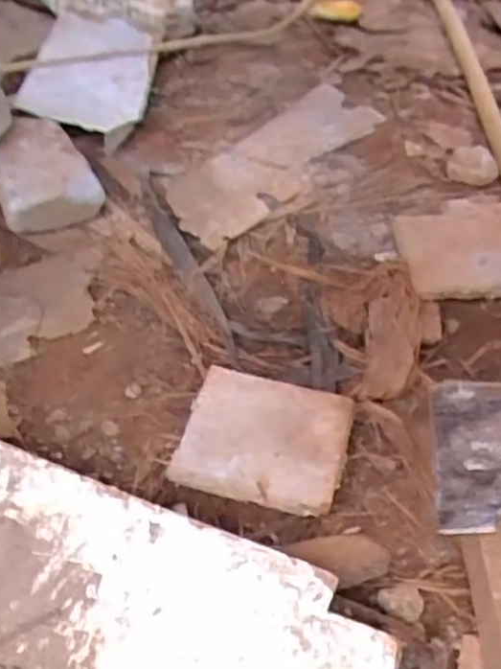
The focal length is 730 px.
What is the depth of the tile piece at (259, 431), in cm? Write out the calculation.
Opposite edges: (186, 423), (345, 462)
True size ≈ 11.0 cm
Apparent size = √((345 − 186)² + (462 − 423)²) = 164 px
Distance = focal length × true size ÷ apparent size = 730 × 11.0 ÷ 164 = 49.0 cm
